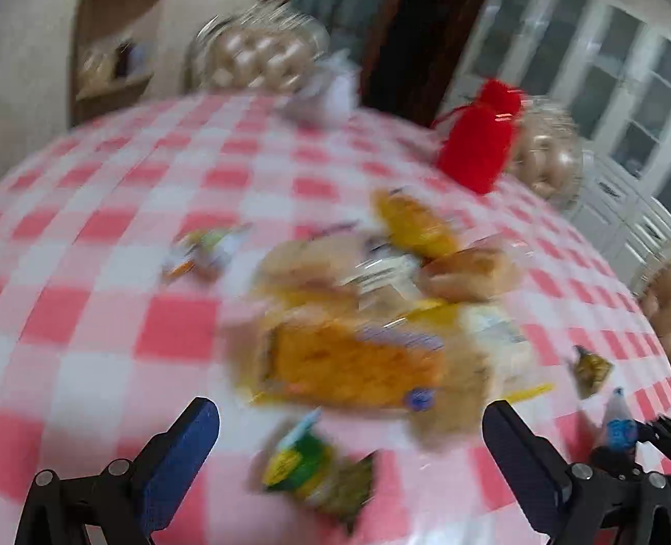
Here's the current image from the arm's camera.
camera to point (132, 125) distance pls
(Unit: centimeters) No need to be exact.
44

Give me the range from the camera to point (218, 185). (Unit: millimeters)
339

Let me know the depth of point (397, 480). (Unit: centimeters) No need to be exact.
15

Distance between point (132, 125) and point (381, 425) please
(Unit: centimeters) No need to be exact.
60

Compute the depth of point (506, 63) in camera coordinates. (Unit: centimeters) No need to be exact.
150

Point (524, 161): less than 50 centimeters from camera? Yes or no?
No

